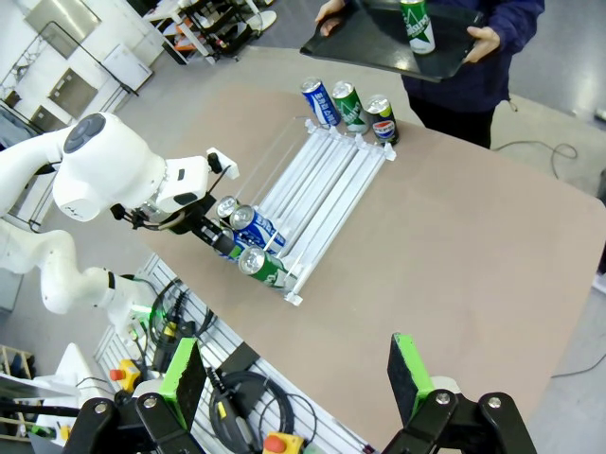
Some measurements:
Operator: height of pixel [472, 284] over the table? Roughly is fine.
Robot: 0 cm.
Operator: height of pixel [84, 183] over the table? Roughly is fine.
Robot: 42 cm.
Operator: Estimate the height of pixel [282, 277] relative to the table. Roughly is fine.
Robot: 6 cm.
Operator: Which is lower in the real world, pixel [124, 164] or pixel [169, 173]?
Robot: Pixel [169, 173].
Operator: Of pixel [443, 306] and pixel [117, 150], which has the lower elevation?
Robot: Pixel [443, 306].
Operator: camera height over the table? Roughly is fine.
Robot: 60 cm.
